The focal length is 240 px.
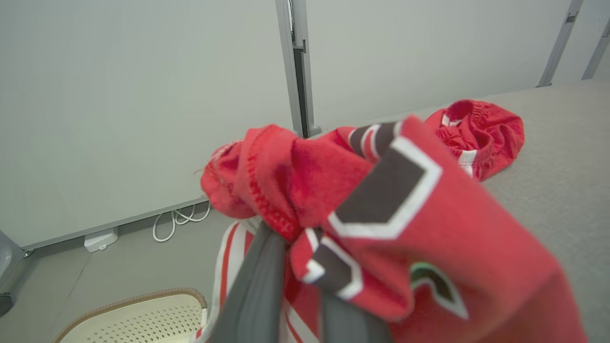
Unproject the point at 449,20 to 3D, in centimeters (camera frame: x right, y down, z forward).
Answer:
(45.8, -46.9, 70.2)

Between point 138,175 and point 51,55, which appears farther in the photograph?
point 138,175

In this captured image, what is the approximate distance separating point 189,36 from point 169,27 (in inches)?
1.69

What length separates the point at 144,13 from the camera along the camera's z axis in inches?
19.18

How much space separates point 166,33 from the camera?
0.519 meters

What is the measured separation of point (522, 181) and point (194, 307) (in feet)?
1.925

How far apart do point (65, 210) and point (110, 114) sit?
0.353 metres

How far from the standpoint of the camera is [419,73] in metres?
0.777

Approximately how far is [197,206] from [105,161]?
0.323 metres

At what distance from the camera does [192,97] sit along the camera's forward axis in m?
0.608

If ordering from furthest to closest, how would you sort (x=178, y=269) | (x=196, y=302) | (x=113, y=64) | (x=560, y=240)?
(x=178, y=269)
(x=113, y=64)
(x=196, y=302)
(x=560, y=240)

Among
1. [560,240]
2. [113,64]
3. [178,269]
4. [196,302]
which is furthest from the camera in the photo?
[178,269]

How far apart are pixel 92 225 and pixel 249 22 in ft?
2.531

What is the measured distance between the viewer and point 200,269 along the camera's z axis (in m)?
0.650

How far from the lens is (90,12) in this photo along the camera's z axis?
1.496 feet

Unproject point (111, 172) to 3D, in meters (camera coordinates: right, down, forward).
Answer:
(-0.542, 0.007, 0.644)

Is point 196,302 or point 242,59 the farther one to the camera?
point 242,59

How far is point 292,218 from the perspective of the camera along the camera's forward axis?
0.255 feet

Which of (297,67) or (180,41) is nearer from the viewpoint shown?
(180,41)

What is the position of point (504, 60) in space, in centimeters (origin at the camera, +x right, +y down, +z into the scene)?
(77.8, -42.5, 85.4)

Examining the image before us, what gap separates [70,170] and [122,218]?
0.203 metres

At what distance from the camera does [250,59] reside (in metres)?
0.603

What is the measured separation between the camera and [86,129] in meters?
0.568
